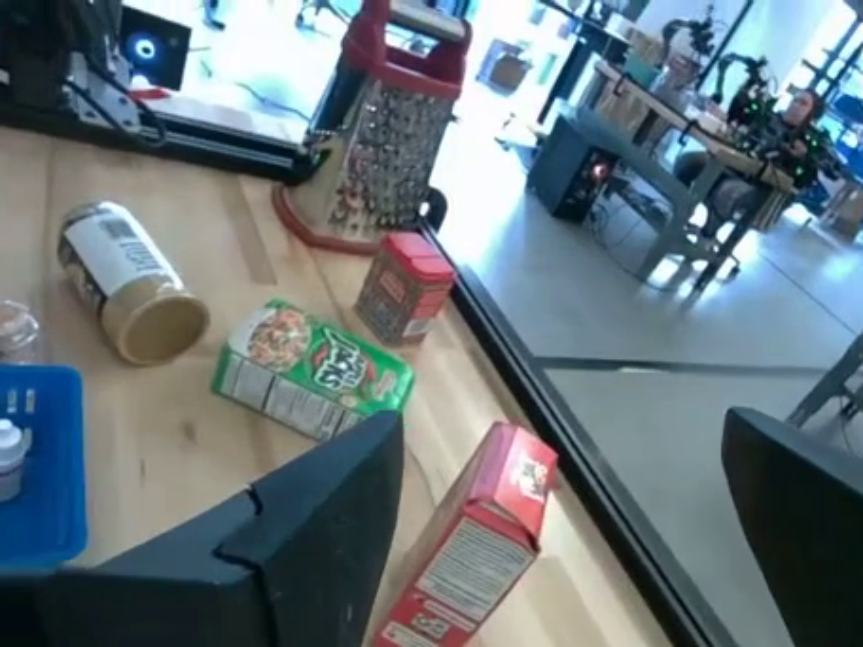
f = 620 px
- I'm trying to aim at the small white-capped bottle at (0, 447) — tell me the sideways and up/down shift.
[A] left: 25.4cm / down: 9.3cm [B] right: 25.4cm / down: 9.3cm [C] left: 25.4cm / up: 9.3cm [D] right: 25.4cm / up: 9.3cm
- [A] left: 25.4cm / down: 9.3cm
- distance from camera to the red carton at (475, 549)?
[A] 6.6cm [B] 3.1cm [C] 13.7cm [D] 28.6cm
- [D] 28.6cm
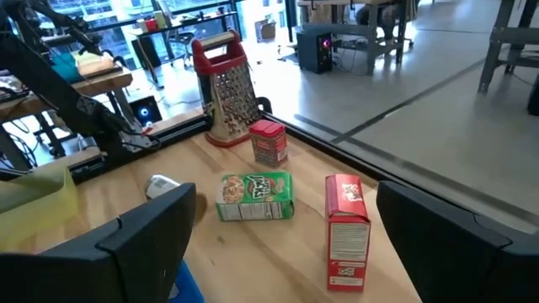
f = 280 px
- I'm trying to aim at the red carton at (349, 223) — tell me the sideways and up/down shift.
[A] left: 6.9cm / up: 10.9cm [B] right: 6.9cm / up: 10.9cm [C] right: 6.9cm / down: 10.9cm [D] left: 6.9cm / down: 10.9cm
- [C] right: 6.9cm / down: 10.9cm
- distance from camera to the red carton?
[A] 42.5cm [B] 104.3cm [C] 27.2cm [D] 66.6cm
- [C] 27.2cm
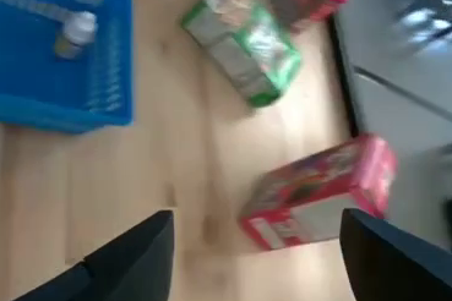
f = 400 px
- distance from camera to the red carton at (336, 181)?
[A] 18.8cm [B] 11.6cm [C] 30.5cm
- [C] 30.5cm
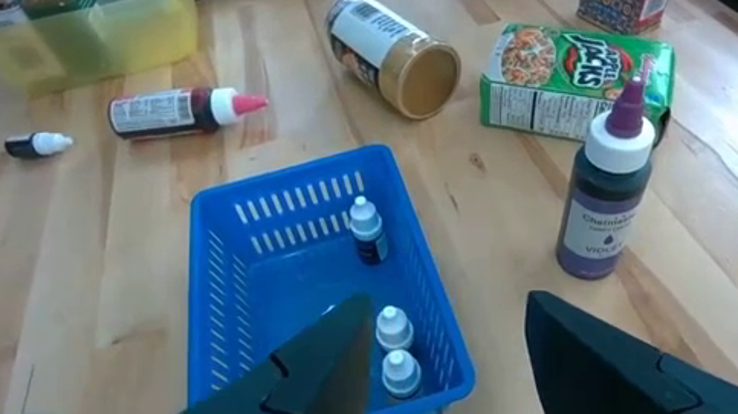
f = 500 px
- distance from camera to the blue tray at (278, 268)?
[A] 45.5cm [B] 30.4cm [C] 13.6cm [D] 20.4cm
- [B] 30.4cm
